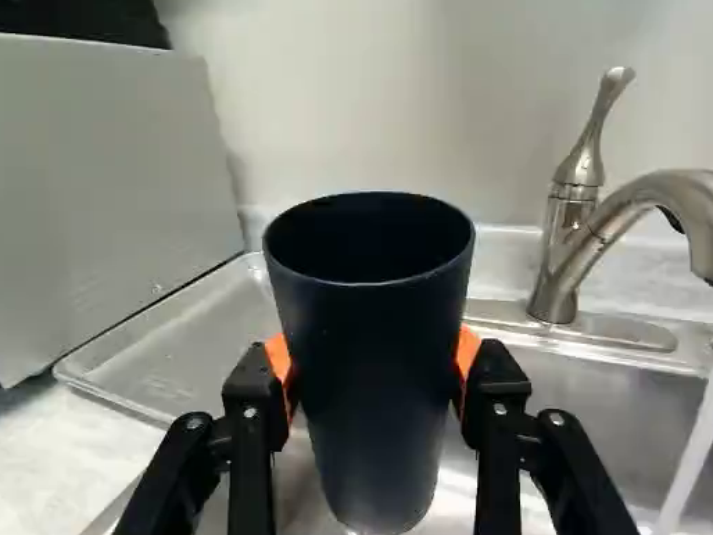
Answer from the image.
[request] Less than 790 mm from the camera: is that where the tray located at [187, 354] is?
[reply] Yes.
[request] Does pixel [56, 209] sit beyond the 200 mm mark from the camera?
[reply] Yes.
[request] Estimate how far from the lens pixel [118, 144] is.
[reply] 377 mm.
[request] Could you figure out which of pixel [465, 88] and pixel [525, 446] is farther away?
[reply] Pixel [465, 88].
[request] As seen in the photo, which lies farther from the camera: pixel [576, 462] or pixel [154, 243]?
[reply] Pixel [154, 243].
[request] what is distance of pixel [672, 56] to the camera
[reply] 334 mm.
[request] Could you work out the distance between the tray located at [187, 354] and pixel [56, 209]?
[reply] 193 mm.
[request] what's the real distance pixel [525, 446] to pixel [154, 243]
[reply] 460 mm.
